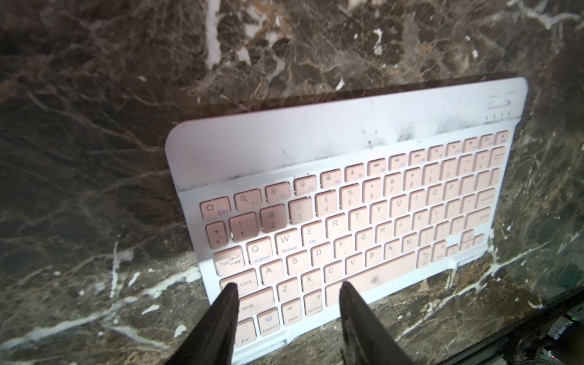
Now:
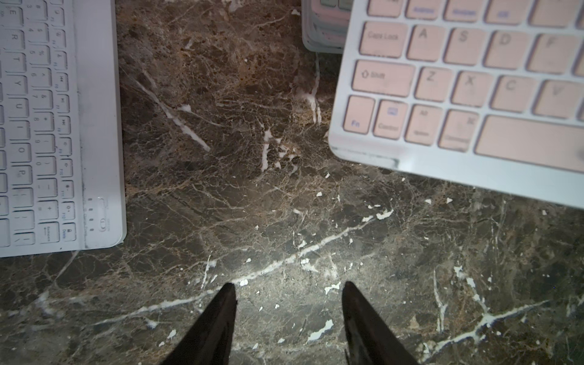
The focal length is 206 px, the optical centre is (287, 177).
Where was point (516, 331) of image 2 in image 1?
[513, 274]
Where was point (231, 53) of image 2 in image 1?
out of view
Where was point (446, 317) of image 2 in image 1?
[457, 273]
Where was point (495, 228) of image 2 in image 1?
[534, 169]
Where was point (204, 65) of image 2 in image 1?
out of view
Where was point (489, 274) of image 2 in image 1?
[510, 222]
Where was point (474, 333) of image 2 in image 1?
[477, 284]
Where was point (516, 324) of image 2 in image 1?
[515, 268]
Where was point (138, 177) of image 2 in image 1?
out of view
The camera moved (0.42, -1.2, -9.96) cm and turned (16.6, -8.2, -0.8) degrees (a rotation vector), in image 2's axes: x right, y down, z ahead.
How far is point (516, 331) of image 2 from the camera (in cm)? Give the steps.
Match in image 1: (513, 274)
Lens distortion: small, but non-square pixels can throw off triangulation
Depth by eye ≈ 26.4 cm
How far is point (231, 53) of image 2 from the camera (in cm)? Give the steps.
Match in image 1: out of view, so can't triangulate
Depth by eye ≈ 20.1 cm
